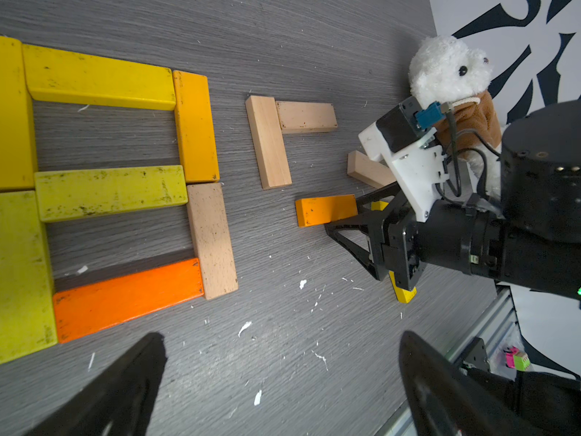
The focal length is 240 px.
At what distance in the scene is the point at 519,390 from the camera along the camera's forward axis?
36.4 centimetres

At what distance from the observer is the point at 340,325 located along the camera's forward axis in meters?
0.30

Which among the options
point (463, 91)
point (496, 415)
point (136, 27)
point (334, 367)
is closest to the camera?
point (496, 415)

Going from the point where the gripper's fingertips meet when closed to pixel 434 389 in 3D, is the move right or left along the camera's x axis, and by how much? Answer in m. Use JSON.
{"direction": "right", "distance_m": 0.050}

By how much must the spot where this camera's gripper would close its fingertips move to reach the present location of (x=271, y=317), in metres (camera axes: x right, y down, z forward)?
(-0.013, 0.044, 0.147)

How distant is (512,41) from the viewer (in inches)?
21.31

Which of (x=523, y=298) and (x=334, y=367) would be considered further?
(x=523, y=298)

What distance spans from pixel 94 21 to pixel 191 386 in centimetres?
28.4

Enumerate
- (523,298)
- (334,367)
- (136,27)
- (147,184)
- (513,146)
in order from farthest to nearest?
(523,298), (334,367), (136,27), (147,184), (513,146)

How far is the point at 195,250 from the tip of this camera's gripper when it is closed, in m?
0.13

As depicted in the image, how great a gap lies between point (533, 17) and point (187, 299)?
793mm

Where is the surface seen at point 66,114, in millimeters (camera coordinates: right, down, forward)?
(-162, -70, 163)

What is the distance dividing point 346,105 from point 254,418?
366mm

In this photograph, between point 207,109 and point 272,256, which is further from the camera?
point 272,256

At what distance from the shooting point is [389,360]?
0.34 meters

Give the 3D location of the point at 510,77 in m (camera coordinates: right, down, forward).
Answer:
(0.479, -0.290, 0.556)

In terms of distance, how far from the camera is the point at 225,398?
0.686 ft

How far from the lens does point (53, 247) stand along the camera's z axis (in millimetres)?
153

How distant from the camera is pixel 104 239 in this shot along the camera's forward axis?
169mm

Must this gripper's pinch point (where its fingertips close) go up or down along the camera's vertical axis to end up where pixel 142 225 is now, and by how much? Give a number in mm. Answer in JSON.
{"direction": "up", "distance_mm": 42}

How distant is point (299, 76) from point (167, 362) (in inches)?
12.44

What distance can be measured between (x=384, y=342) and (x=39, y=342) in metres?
0.35

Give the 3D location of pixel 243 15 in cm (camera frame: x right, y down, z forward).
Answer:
(-5.4, -21.4, 26.5)

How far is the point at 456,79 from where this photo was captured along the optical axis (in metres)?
0.40

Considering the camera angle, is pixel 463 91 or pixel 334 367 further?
pixel 463 91

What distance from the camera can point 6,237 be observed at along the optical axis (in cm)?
13.1

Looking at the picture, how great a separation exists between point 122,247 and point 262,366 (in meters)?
0.16
